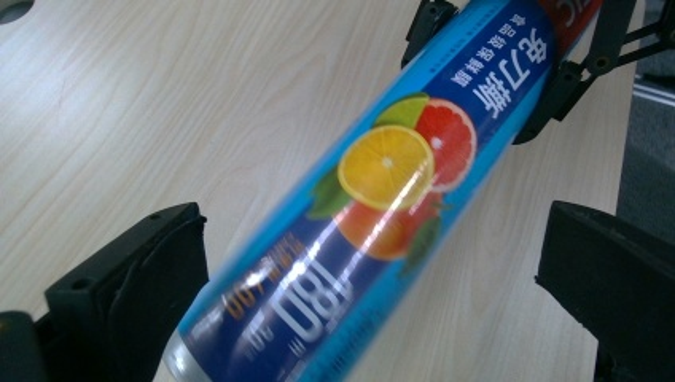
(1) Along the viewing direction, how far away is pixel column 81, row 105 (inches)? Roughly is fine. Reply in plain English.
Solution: Relative to the camera, pixel column 81, row 105 sits at a depth of 10 in.
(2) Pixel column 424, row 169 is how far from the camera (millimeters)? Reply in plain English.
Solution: Pixel column 424, row 169 appears at a camera distance of 118 mm.
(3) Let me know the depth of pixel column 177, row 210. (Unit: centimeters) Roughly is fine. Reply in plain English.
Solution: Pixel column 177, row 210 appears at a camera distance of 8 cm.
